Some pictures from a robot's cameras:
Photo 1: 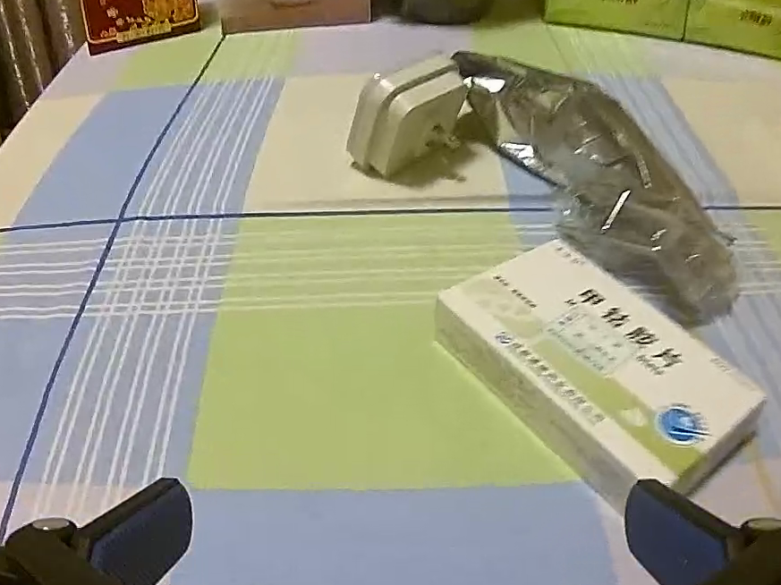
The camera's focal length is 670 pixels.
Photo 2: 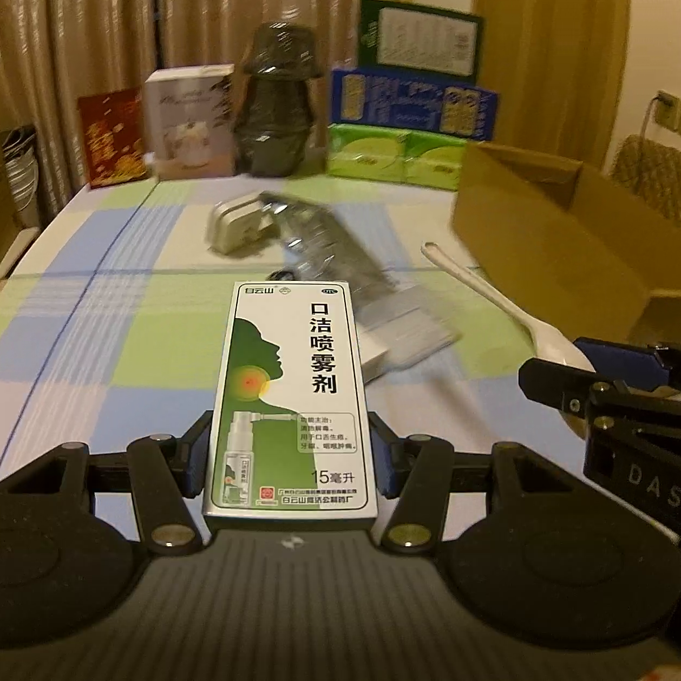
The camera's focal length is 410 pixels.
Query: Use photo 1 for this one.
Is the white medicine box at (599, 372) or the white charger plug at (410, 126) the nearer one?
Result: the white medicine box
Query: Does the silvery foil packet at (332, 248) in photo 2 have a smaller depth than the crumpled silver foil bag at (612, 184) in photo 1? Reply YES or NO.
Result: NO
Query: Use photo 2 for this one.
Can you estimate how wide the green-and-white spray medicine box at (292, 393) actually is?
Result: 0.052 m
